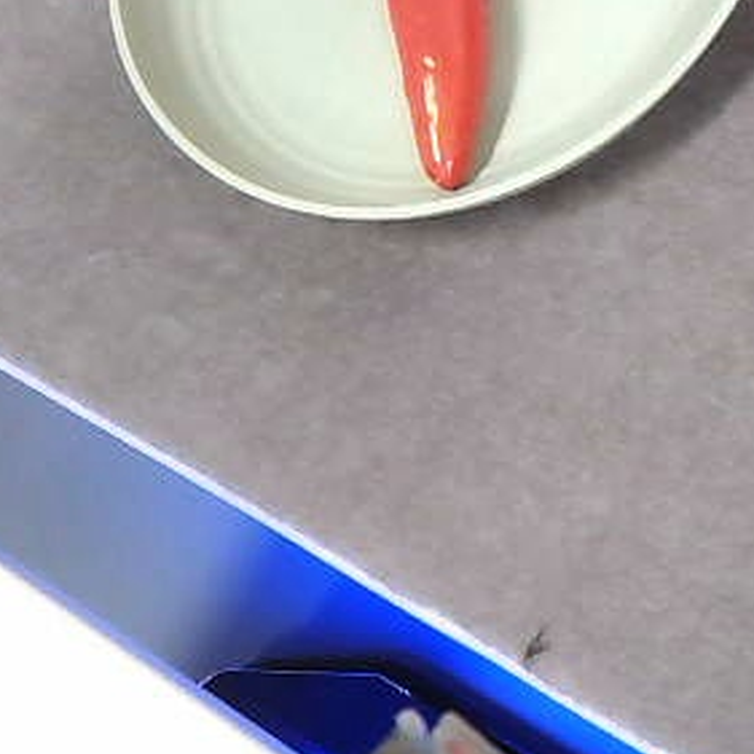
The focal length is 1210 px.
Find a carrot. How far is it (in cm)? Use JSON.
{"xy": [430, 57], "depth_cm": 33.8}
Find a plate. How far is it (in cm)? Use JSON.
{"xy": [253, 30], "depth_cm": 38.0}
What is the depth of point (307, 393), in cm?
34.9
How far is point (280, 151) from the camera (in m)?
0.362
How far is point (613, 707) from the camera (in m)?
0.306
